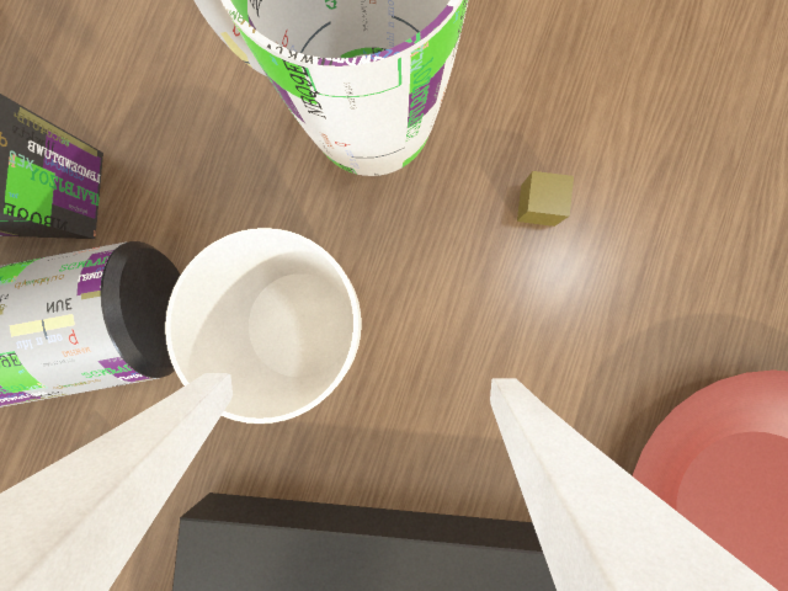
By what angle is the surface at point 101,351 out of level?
33 degrees
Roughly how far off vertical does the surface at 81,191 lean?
0 degrees
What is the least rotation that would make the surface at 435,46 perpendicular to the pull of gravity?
89 degrees
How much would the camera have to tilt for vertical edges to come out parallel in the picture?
85 degrees
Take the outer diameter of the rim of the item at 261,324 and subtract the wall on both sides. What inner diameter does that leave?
7 centimetres
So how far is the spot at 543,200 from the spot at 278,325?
15 centimetres
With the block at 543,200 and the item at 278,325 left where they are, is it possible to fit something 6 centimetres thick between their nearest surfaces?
yes
